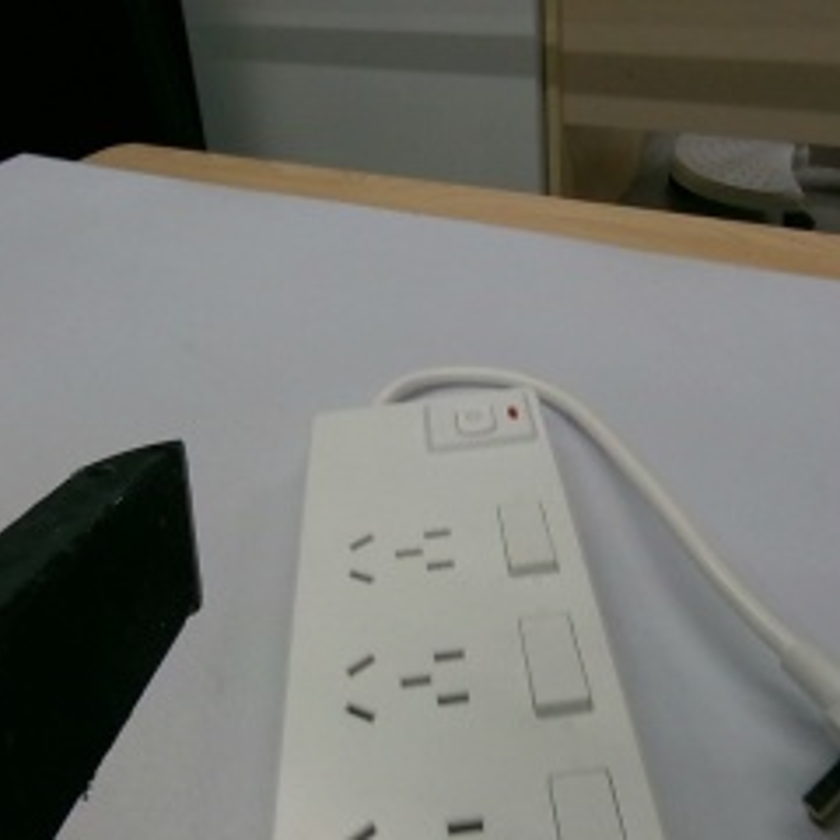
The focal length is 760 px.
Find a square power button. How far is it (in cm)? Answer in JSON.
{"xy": [474, 421], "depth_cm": 27.4}
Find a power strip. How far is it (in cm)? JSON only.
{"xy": [456, 719], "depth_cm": 18.4}
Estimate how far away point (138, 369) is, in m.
0.369
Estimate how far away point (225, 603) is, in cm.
25.0
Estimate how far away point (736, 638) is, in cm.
22.4
